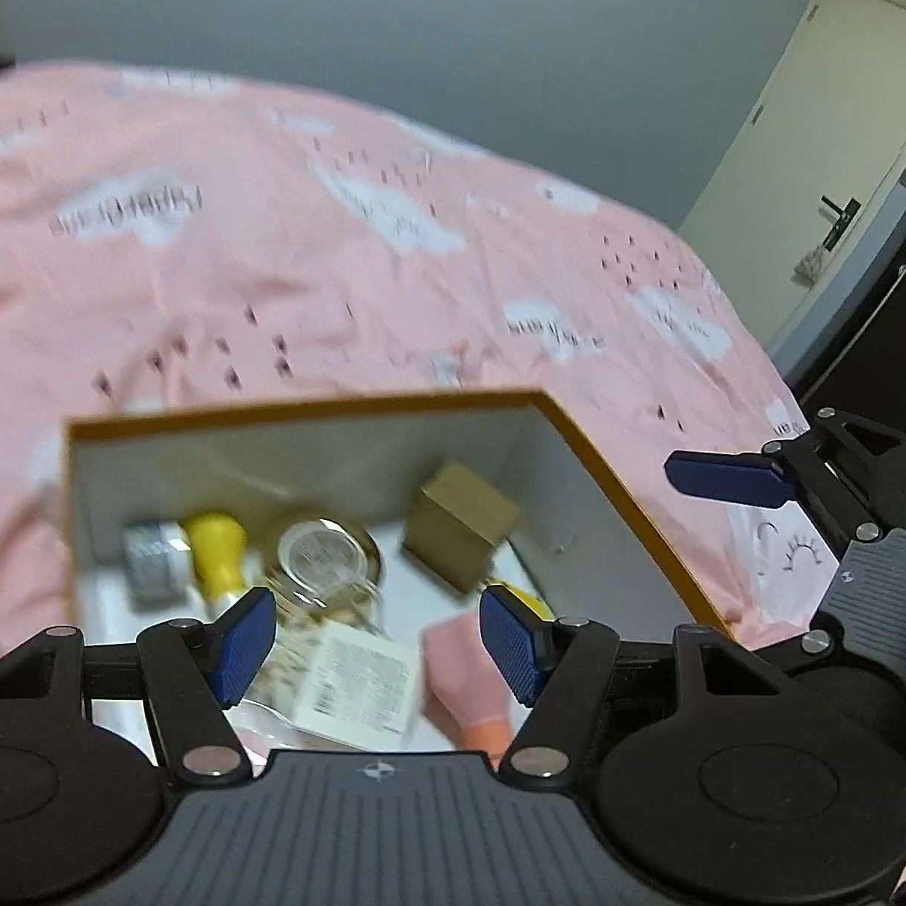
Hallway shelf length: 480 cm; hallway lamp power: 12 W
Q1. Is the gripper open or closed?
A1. Open

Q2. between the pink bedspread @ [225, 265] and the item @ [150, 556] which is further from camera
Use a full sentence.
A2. Looking at the pink bedspread @ [225, 265] and the item @ [150, 556], the one further back is the pink bedspread.

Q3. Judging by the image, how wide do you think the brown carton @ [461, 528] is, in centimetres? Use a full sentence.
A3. Measured across, the brown carton @ [461, 528] comes to 5.9 cm.

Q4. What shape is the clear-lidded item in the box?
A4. Round

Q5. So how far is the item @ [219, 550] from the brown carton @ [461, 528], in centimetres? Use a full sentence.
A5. The brown carton @ [461, 528] lies at a distance from the item @ [219, 550] of about 14.6 cm.

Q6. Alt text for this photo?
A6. Robot gripper above a box of small items on a bed

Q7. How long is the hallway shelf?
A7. 480 cm

